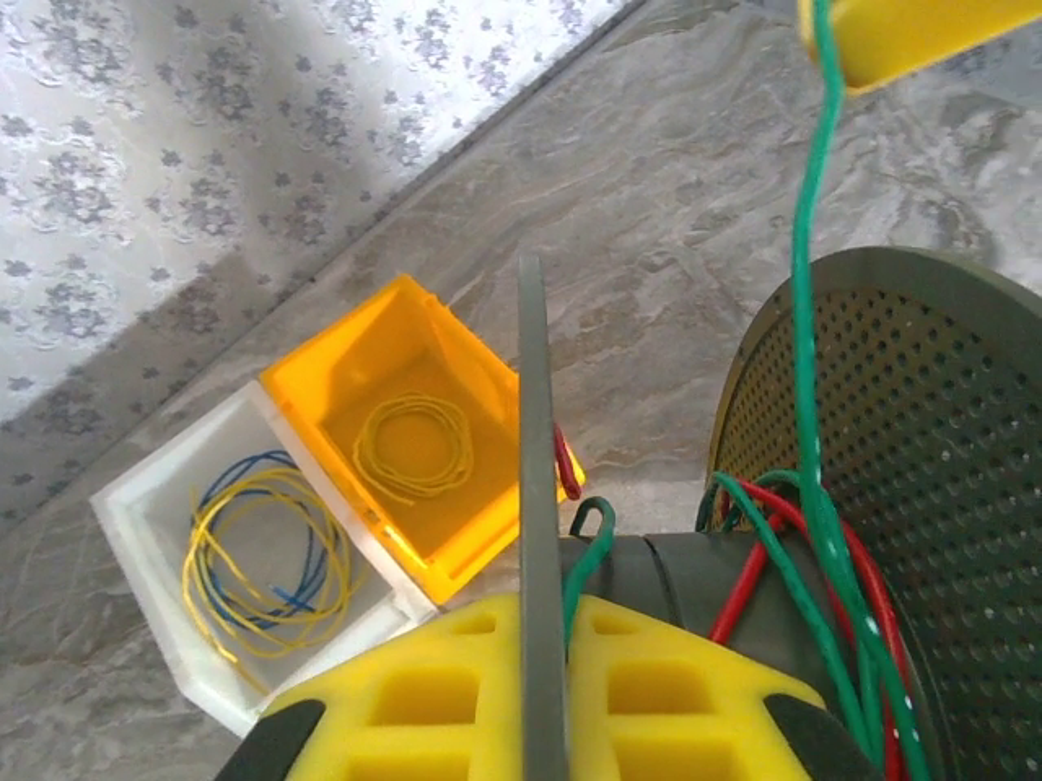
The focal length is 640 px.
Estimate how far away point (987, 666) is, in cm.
9.1
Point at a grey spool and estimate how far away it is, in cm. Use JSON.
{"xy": [928, 337], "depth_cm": 10.0}
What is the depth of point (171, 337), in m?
0.503
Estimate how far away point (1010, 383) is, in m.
0.085
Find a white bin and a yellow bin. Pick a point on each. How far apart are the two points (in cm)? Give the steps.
White bin: at (142, 508), depth ~ 39.7 cm
Yellow bin: at (399, 345), depth ~ 47.4 cm
Gap in the image plane ~ 18.2 cm
Depth gap = 47.4 - 39.7 = 7.7 cm
Distance = sqrt(gap in the image plane**2 + depth gap**2) = sqrt(18.2**2 + 7.7**2) = 19.8 cm
